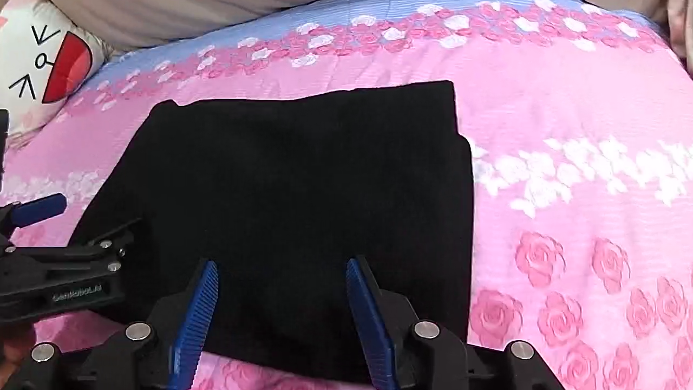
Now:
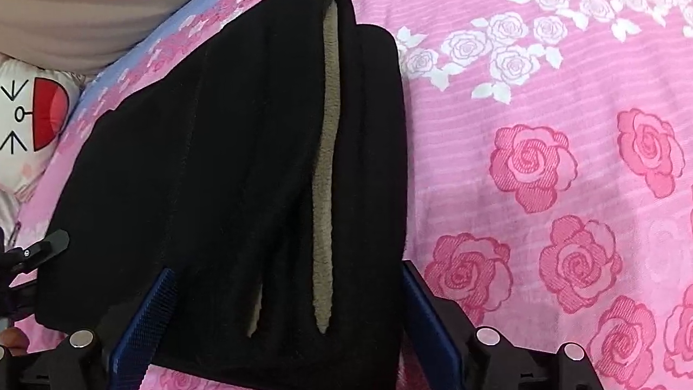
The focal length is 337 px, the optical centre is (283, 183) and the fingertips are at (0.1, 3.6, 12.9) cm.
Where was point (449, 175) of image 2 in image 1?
[490, 252]
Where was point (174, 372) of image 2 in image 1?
[241, 364]
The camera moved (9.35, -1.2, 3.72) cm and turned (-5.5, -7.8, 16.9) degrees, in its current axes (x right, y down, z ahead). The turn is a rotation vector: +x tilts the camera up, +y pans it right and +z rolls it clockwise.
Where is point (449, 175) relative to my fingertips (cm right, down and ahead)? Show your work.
Same point in image 1: (490, 252)
Lens distortion: too large to triangulate
Estimated depth ~ 12.8 cm
Right of the camera ~ 6.9 cm
Down from the camera ~ -0.3 cm
Offset = (right, down, depth) - fingertips = (6.9, -0.3, 12.8) - (0.1, 3.6, 12.9) = (6.8, -3.9, -0.1) cm
If I closed now, would that point be between the fingertips? no
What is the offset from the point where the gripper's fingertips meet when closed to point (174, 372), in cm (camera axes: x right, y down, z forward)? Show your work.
Same point in image 1: (241, 364)
Lens distortion: too large to triangulate
Estimated depth ~ 15.7 cm
Right of the camera ~ -6.0 cm
Down from the camera ~ 10.5 cm
Offset = (right, down, depth) - fingertips = (-6.0, 10.5, 15.7) - (0.1, 3.6, 12.9) = (-6.1, 6.9, 2.8) cm
If I closed now, would that point be between the fingertips? no
